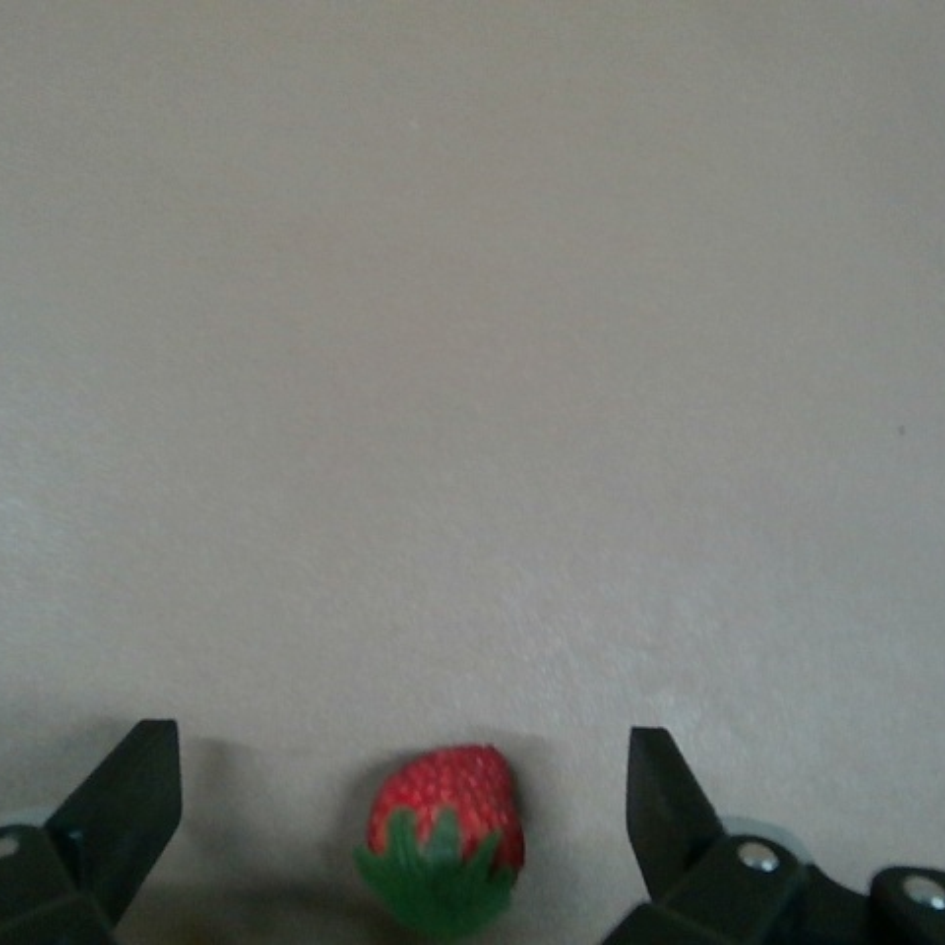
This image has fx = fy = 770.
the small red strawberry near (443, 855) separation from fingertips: 2.3 cm
